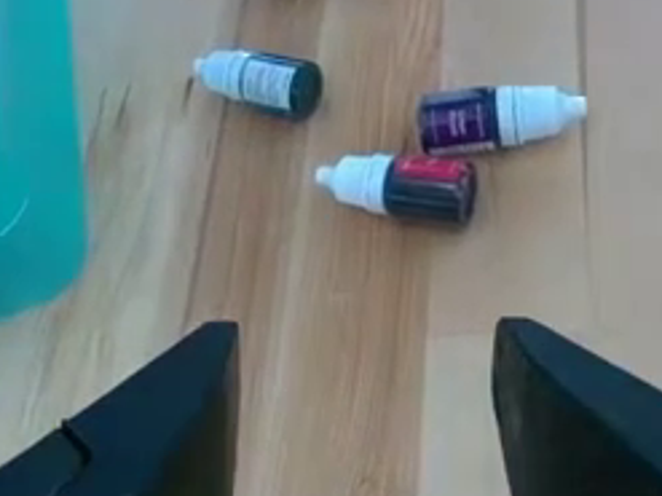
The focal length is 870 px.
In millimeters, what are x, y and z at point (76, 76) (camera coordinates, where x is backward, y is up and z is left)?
(-341, 69, 102)

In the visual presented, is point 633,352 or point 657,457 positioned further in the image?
point 633,352

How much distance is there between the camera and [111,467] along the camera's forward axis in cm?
6.8

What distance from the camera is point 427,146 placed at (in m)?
0.26

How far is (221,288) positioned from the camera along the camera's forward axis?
0.27m

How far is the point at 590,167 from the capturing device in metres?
0.26

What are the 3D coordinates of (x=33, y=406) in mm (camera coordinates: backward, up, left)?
(-273, -50, 94)

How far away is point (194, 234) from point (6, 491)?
22.5cm

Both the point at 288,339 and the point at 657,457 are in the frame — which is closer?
the point at 657,457

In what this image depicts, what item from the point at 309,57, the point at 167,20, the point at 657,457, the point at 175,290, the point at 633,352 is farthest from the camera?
the point at 167,20

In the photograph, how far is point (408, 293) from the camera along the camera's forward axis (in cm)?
25.4

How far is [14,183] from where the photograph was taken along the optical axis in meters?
0.25

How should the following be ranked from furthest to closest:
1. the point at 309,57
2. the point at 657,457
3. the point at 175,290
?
the point at 309,57, the point at 175,290, the point at 657,457

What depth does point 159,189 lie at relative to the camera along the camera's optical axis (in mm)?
300

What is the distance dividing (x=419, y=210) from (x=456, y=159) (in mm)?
27

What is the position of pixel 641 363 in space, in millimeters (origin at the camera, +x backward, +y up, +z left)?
(-226, -29, -79)

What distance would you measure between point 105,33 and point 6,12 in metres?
0.07

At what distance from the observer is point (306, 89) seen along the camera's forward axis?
28.7 cm

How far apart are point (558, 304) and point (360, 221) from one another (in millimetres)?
66

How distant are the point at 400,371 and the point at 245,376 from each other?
0.152 ft

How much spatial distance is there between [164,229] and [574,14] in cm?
15.3

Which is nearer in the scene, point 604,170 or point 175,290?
point 604,170

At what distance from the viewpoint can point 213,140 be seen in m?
0.30
